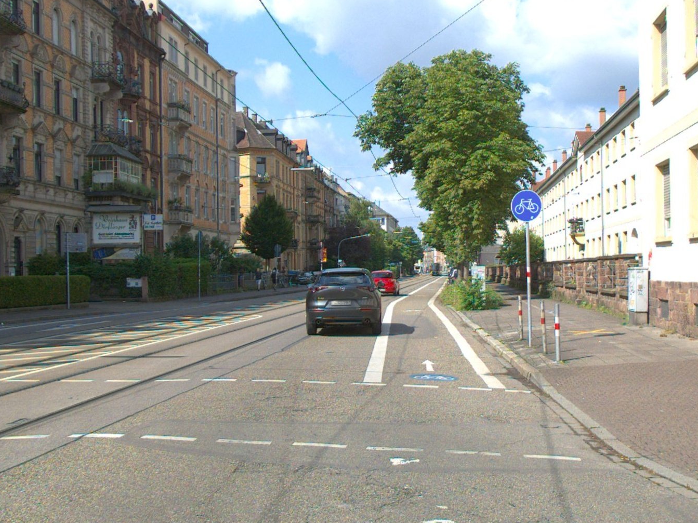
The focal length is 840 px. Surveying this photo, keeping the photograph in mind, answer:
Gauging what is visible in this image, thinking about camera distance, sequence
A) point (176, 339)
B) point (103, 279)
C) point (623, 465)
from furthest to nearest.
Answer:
1. point (103, 279)
2. point (176, 339)
3. point (623, 465)

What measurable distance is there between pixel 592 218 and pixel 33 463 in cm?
6023

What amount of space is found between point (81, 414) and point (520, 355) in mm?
7967

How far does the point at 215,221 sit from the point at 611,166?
36769mm

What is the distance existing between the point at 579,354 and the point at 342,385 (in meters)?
4.79

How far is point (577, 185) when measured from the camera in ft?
229

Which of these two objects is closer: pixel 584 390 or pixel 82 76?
pixel 584 390

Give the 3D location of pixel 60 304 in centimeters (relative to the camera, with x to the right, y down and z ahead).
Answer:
(-1186, 167, 3490)

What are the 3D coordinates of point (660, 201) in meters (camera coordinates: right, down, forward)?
(6.90, -1.27, 18.37)

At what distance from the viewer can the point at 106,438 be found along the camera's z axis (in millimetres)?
7568

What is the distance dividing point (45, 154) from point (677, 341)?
3839 cm

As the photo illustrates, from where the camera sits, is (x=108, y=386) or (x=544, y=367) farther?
(x=544, y=367)

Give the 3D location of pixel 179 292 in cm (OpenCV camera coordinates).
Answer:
(-958, 164, 4775)

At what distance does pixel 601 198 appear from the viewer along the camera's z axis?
59008mm

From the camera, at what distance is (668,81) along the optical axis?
17.2m

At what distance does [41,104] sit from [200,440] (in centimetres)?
4184

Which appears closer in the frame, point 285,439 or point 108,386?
point 285,439

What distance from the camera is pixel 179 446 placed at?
7.26 meters

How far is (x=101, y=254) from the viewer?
43448 mm

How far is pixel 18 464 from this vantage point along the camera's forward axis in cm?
656

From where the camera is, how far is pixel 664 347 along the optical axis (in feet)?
45.4

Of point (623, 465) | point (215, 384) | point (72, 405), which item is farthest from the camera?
point (215, 384)

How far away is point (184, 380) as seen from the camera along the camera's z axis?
461 inches
